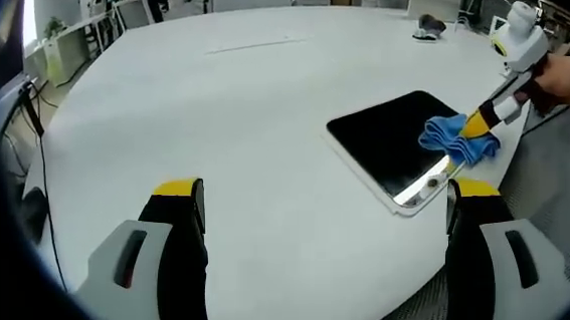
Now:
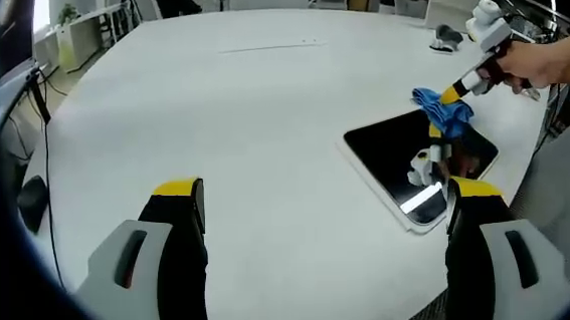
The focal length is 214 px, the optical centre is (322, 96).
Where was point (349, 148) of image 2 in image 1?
[333, 137]
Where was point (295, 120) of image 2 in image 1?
[281, 115]
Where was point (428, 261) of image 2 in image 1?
[419, 246]
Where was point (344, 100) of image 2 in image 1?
[328, 93]
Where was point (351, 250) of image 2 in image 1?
[342, 237]
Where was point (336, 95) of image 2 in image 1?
[320, 89]
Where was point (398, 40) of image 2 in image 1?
[381, 32]
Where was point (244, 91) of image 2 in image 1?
[231, 90]
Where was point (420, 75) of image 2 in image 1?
[405, 66]
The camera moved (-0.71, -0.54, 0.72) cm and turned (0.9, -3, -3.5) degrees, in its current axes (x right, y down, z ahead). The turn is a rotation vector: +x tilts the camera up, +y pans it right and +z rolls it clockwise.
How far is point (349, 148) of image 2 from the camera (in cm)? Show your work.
Match in image 1: (333, 137)
Lens distortion: small
With the camera's turn undone = (333, 137) rotated by (-0.9, 3, 3.5) degrees = (342, 142)
Disparity in x = 342 − 349 = -7 px, too small to triangulate
Estimated depth ≈ 26.9 cm
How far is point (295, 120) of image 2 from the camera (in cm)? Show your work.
Match in image 1: (281, 115)
Lens distortion: small
With the camera's turn undone = (281, 115) rotated by (-0.9, 3, 3.5) degrees = (291, 116)
Disparity in x = 291 − 295 = -4 px, too small to triangulate
Estimated depth ≈ 31.3 cm
